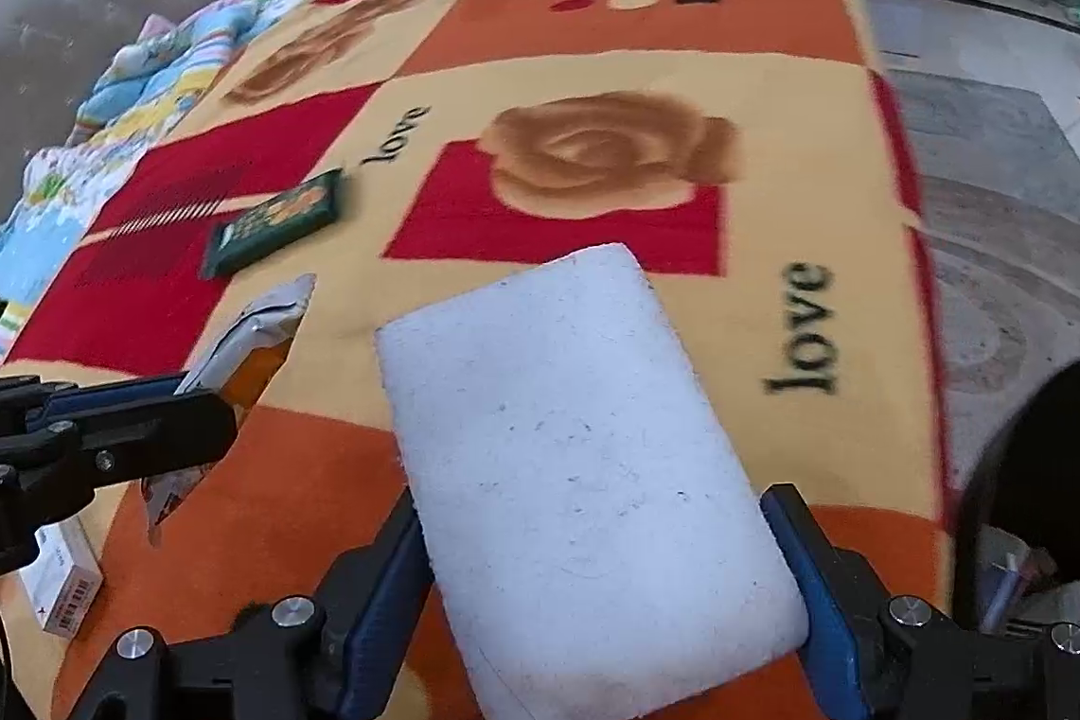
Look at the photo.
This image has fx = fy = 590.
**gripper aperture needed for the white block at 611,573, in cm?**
5.2 cm or so.

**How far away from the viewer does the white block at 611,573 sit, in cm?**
8.3 cm or so.

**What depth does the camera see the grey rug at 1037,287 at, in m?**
Around 0.733 m.

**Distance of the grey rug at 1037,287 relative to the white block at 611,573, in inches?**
Around 38.2 in.

